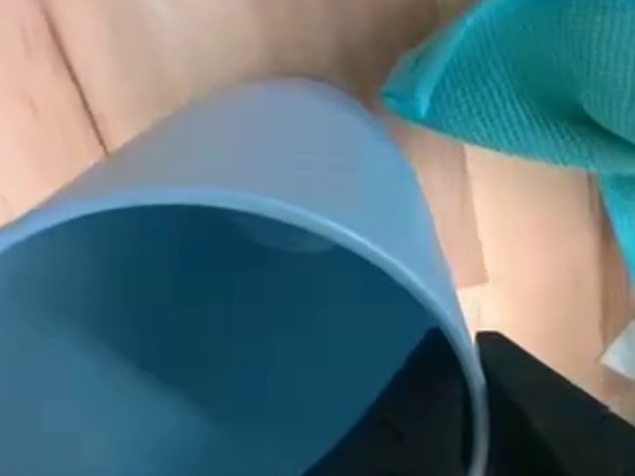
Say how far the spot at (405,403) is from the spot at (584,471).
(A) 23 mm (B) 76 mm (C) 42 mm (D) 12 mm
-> A
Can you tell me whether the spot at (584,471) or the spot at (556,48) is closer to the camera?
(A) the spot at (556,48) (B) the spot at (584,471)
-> B
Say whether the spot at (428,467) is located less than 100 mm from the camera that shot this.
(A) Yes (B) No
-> A
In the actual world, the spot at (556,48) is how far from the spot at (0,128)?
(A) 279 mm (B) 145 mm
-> B
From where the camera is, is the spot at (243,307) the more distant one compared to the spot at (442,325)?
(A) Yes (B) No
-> A
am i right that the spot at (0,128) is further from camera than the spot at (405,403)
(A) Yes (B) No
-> A
